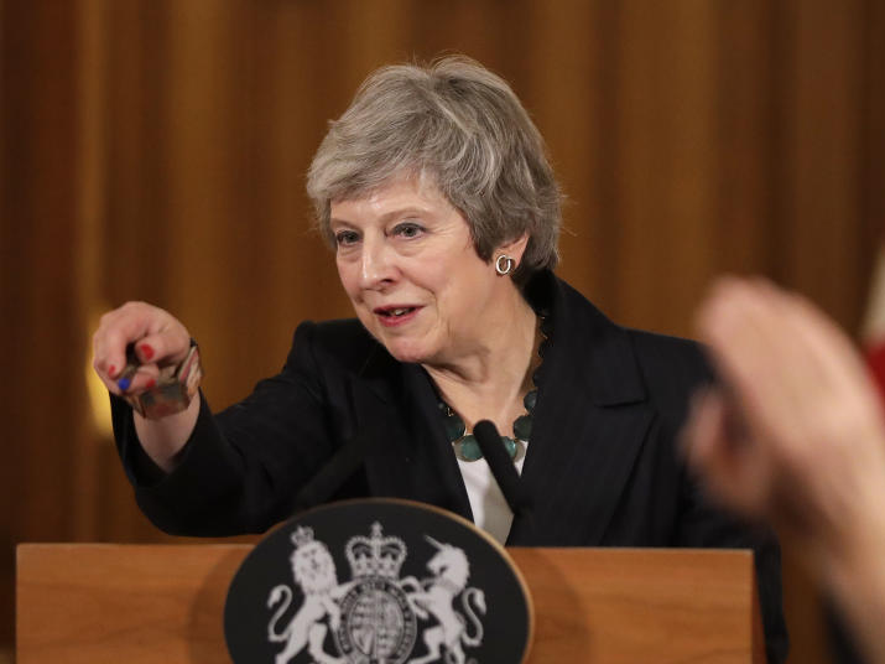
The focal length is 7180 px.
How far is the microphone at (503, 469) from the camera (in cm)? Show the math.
Opposite edges: (483, 420), (524, 522)
Actual size across the line of sight ≈ 9.3 cm
Size in pixels = √((524 - 483)² + (522 - 420)²) = 110 px
Depth = focal length · actual size / size in pixels = 7180 · 9.3 / 110 = 607.0 cm
